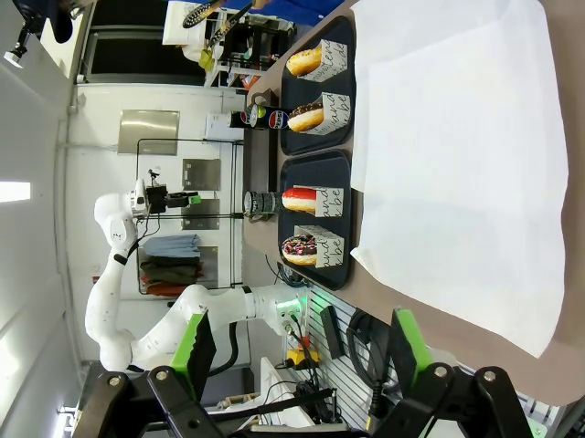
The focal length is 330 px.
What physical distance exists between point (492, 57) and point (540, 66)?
6.4 cm

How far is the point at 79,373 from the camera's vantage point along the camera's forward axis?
3609mm

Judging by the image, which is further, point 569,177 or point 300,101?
point 300,101

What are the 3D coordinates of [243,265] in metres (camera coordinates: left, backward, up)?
(0.685, -4.523, -0.548)

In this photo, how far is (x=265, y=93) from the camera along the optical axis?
948 mm

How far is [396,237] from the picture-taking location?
43.1 centimetres

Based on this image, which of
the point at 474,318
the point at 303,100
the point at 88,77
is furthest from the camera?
the point at 88,77

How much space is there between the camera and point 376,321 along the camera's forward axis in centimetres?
73.1

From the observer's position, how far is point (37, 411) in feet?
7.517

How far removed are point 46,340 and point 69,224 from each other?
5.059 feet

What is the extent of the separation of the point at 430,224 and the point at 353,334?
512 mm

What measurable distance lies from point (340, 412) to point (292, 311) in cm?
37.7

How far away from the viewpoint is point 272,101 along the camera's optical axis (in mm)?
905

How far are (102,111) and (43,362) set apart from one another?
10.292ft

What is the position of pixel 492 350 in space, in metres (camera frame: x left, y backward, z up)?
(-0.223, -0.305, -0.141)

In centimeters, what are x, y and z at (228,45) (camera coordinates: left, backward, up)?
(52.2, -235.0, 144.8)

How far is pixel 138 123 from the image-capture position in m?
3.784

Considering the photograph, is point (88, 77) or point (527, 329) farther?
point (88, 77)

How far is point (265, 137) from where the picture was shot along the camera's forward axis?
978 mm

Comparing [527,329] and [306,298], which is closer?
[527,329]

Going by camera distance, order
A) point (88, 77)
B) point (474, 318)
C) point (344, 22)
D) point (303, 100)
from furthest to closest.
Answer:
point (88, 77) → point (303, 100) → point (344, 22) → point (474, 318)

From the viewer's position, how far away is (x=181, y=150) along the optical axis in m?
4.042

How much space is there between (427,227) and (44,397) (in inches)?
159.99
